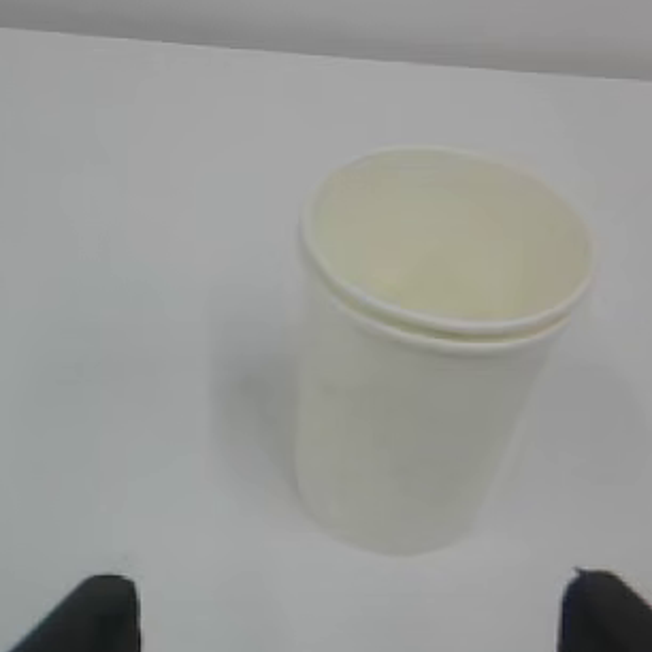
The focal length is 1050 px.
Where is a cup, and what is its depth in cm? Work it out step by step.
Position in the image: (448, 263)
Endpoints: (315, 518), (489, 159)
Apparent size = √((489 - 315)² + (518 - 159)²) = 399 px
Real size ≈ 10.3 cm
Distance from the camera = focal length · real size / apparent size = 1050 · 10.3 / 399 = 27.1 cm
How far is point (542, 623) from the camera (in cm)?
26.4
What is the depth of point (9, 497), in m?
0.27
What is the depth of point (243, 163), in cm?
41.1
